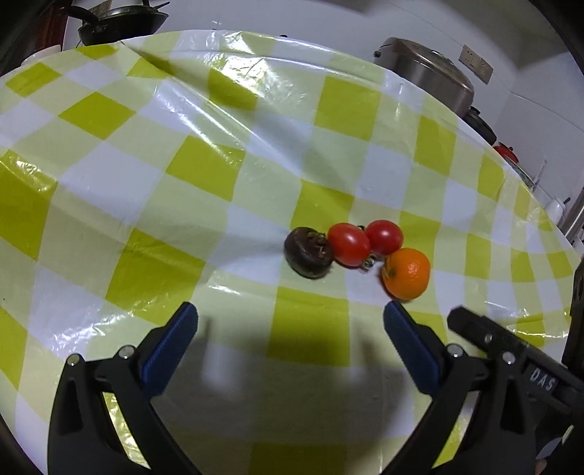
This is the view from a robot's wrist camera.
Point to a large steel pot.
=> (427, 76)
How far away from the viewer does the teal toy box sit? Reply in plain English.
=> I don't see any teal toy box in this image.
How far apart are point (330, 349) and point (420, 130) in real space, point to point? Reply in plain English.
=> The distance from point (330, 349) to point (420, 130) is 23 cm.
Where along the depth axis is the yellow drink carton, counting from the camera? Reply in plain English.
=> I don't see the yellow drink carton anywhere in the frame.
